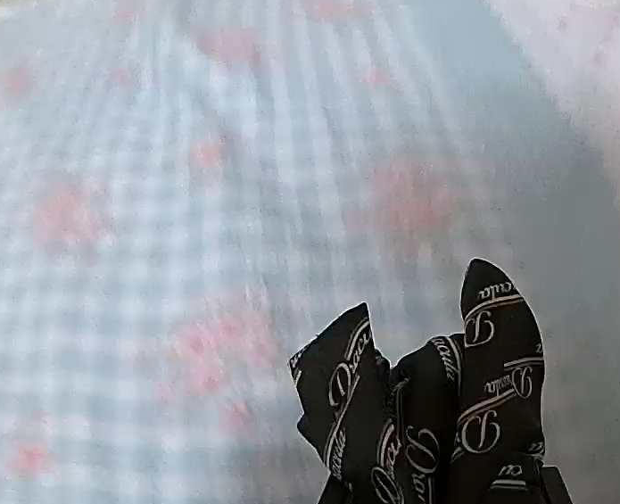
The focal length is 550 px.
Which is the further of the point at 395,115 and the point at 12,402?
the point at 395,115

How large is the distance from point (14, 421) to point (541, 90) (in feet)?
1.051

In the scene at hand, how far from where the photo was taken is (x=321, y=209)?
0.773ft

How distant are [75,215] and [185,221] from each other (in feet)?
0.182

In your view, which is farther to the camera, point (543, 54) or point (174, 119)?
point (543, 54)

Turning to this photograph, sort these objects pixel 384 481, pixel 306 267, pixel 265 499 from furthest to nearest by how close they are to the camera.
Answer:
pixel 306 267 → pixel 265 499 → pixel 384 481

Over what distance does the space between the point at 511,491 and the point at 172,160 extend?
8.49 inches

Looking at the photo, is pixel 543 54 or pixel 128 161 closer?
pixel 128 161

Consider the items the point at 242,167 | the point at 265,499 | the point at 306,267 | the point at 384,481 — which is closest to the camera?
the point at 384,481

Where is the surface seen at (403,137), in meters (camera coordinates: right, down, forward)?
(0.044, -0.057, 0.268)

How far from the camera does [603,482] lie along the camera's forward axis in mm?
155

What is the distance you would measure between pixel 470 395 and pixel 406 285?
0.106 meters

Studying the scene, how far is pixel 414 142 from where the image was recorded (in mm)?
265

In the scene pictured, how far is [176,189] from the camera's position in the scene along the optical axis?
245 mm

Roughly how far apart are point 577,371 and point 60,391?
0.633ft

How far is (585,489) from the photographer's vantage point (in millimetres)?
154

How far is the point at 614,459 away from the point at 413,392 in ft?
0.346

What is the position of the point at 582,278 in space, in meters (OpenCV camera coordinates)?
(0.114, 0.009, 0.212)

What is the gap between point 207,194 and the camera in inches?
9.51

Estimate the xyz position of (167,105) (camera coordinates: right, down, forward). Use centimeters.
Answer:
(-8.0, -8.0, 28.6)

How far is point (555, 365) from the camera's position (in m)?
0.185

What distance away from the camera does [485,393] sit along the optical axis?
0.104m

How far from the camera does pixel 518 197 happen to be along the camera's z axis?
24.3cm
